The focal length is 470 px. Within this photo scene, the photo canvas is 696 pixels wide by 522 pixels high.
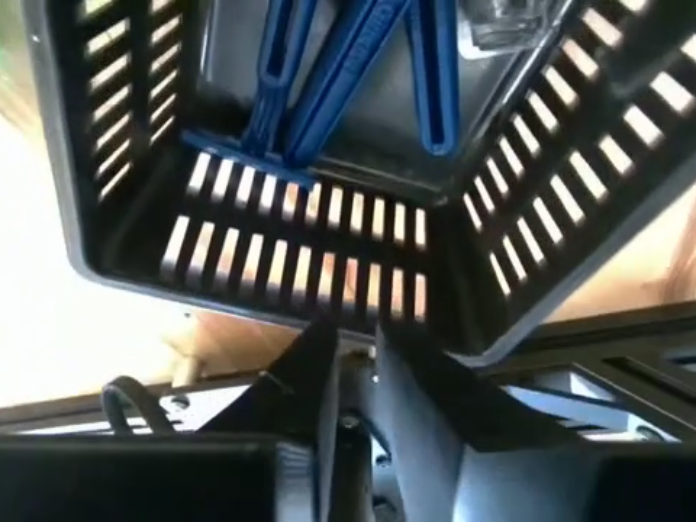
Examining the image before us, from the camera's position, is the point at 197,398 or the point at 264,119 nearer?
the point at 264,119

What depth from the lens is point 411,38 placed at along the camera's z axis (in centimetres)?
11.8

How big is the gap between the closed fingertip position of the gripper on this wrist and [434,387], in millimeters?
39

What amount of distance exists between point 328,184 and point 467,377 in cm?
9.3

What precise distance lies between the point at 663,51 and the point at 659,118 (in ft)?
0.041

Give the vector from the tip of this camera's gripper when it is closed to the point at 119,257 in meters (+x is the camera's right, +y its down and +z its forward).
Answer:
(-0.060, -0.021, 0.006)

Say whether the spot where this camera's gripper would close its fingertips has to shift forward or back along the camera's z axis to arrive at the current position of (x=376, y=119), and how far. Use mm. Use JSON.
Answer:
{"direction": "forward", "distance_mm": 29}

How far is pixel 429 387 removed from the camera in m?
0.073

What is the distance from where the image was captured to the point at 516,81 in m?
0.129

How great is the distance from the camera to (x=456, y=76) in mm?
122

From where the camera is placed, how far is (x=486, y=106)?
0.446 feet

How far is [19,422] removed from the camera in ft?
0.910

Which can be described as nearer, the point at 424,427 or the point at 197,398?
the point at 424,427

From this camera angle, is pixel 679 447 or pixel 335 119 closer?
pixel 679 447

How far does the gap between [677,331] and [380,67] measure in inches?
6.15

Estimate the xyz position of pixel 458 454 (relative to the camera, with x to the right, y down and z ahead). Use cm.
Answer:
(1.4, 2.5, 6.1)

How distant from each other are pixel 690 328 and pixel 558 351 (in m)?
0.049

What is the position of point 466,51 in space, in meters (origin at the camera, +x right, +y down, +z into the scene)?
(0.030, -0.053, 0.122)

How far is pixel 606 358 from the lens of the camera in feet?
0.622

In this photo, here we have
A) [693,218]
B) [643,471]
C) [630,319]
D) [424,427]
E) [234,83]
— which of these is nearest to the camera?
[643,471]

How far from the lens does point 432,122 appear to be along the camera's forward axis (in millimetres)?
130

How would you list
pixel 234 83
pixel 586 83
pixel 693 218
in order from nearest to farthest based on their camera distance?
pixel 586 83
pixel 234 83
pixel 693 218

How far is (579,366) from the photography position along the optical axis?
0.190m

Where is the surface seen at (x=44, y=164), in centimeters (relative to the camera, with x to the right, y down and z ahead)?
(-10.5, -3.3, 15.4)

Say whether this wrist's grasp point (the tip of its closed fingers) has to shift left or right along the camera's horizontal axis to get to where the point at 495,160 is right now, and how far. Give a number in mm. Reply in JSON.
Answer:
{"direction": "right", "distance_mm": 41}

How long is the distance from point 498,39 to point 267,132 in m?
0.065

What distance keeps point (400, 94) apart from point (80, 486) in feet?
0.406
